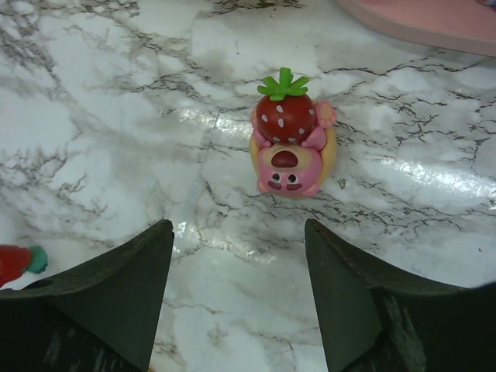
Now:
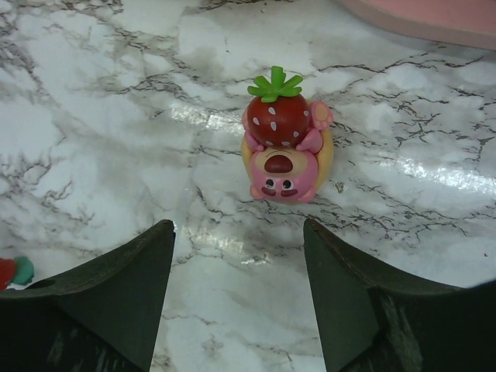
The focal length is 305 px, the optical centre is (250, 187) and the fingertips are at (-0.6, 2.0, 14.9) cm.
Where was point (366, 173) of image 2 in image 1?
[368, 170]
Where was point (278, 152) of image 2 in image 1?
[284, 148]
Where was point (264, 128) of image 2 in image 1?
[272, 125]
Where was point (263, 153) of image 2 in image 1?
[270, 148]
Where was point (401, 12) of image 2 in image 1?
[403, 19]
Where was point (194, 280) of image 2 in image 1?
[201, 270]
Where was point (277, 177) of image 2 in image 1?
[283, 172]
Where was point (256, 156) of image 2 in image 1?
[263, 151]
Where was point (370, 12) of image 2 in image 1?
[373, 19]
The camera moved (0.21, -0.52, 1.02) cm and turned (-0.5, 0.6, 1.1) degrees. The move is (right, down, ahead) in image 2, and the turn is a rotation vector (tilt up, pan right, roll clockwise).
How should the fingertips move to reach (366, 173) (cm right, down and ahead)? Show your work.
In image 1: (368, 170)
Lens distortion: small
Corrected for the turn = (368, 170) rotated by (0.5, -0.6, -1.1) degrees = (364, 165)
Parallax in y = 165 − 173 = -8 px, too small to triangulate
Depth ≈ 18.0 cm
Right of the camera = (x − centre x) × depth / focal length = (366 − 250) × 18.0 / 305 = 6.8 cm
Down from the camera = (y − centre y) × depth / focal length = (173 − 187) × 18.0 / 305 = -0.8 cm
From the fingertips = (right, down, depth) − fingertips = (6.8, -0.8, 18.0) − (-0.6, 2.0, 14.9) = (7.4, -2.8, 3.1) cm
Between the fingers? no
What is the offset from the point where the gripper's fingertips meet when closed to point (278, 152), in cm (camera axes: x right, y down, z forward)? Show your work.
In image 1: (284, 148)
Lens distortion: small
Corrected for the turn = (284, 148) rotated by (0.5, -0.6, -1.1) degrees = (280, 145)
Parallax in y = 145 − 152 = -7 px, too small to triangulate
Depth ≈ 15.6 cm
Right of the camera = (x − centre x) × depth / focal length = (278 − 250) × 15.6 / 305 = 1.4 cm
Down from the camera = (y − centre y) × depth / focal length = (152 − 187) × 15.6 / 305 = -1.8 cm
From the fingertips = (right, down, depth) − fingertips = (1.4, -1.8, 15.6) − (-0.6, 2.0, 14.9) = (2.0, -3.8, 0.7) cm
Between the fingers? no
